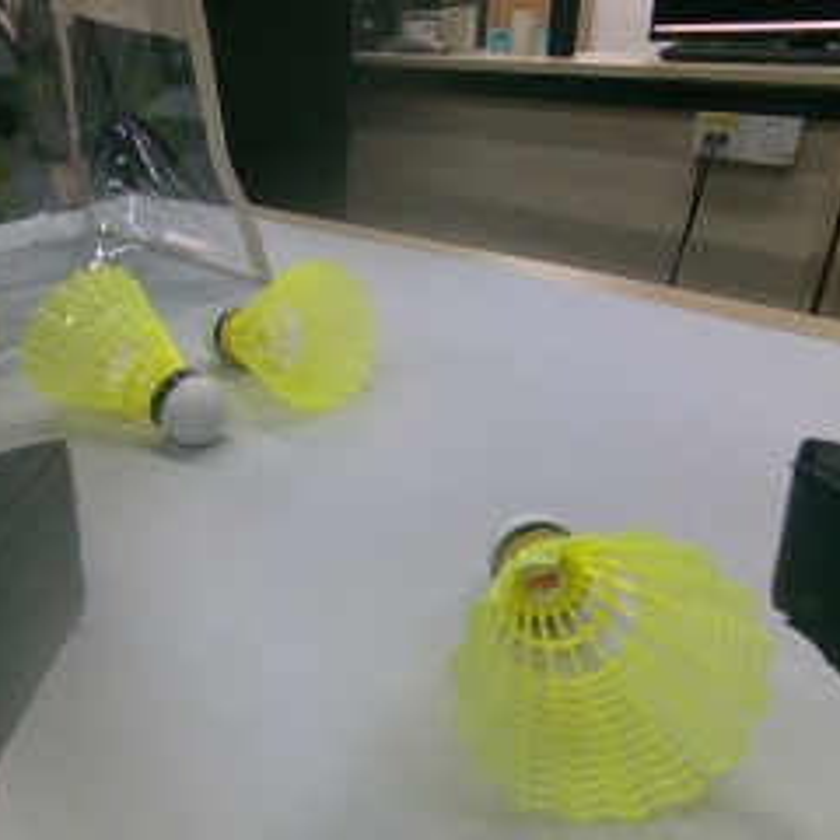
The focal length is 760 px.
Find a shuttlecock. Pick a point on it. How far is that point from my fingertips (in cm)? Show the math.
Where the fingertips would meet: pixel (419, 477), depth ~ 11.2 cm
Shuttlecock: pixel (99, 355), depth ~ 29.4 cm
Ahead = object depth - fingertip depth = 29.4 - 11.2 = 18.2 cm
Right of the fingertips ~ -10.9 cm
Down from the fingertips ~ -3.4 cm
Total distance = sqrt(ahead**2 + right**2 + down**2) = sqrt(18.2**2 + (-10.9)**2 + (-3.4)**2) = 21.5 cm
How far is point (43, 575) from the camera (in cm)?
8.2
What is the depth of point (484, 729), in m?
0.165
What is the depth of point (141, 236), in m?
0.445
